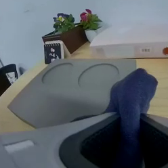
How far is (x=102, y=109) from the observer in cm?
14.3

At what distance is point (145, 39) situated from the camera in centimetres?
22.6

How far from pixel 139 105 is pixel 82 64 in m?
0.182

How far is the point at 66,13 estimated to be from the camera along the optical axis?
52.7 centimetres

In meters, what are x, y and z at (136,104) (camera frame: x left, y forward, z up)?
(-0.048, 0.089, -0.022)

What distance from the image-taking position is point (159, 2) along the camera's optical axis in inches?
10.31

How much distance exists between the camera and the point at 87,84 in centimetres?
19.3

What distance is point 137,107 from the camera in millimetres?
89

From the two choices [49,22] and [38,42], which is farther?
[38,42]

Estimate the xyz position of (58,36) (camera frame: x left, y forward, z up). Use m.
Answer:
(0.108, 0.397, 0.175)

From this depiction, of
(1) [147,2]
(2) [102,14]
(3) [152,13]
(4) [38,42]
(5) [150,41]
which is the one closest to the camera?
(5) [150,41]

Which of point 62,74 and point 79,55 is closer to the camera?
point 62,74

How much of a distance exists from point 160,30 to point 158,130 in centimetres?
35.5

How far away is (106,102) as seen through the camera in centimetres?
14.7

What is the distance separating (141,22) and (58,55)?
15.41 inches

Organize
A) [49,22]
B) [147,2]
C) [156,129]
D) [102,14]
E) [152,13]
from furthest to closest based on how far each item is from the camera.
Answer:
[49,22], [102,14], [152,13], [147,2], [156,129]

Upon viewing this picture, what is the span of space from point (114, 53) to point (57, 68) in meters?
0.166

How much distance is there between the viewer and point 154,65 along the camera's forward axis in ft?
0.741

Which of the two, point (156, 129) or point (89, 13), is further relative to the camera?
point (89, 13)

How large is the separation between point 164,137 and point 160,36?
28.6 cm

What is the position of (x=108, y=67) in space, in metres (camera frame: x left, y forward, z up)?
(-0.049, 0.208, 0.032)

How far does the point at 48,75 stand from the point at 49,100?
8.8cm

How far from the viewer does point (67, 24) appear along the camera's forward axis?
41.8 centimetres
